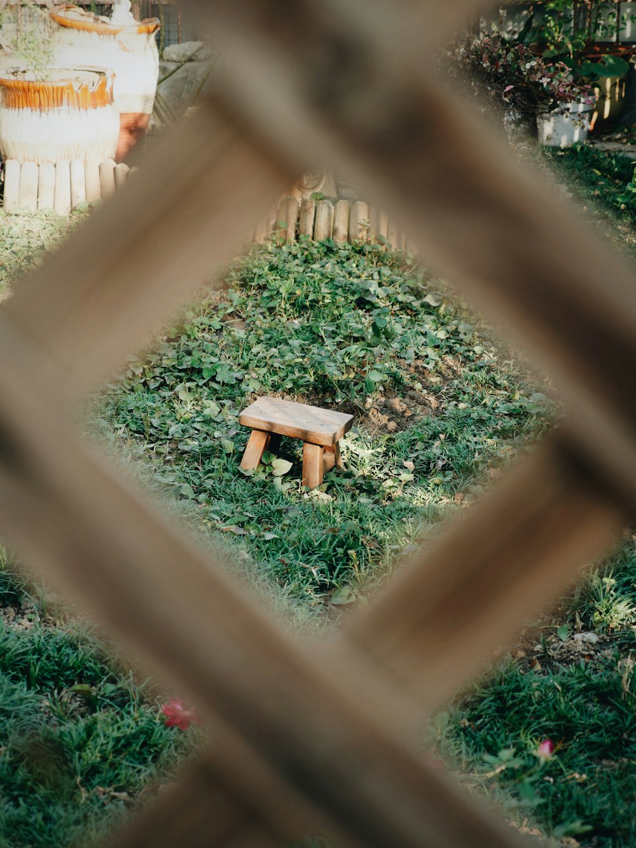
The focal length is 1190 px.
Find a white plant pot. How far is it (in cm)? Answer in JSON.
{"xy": [116, 56], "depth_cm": 483.9}
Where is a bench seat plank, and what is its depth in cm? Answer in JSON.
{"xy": [296, 420], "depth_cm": 274.8}
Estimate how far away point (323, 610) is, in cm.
244.5
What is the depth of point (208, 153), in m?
1.624
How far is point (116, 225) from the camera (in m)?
1.634
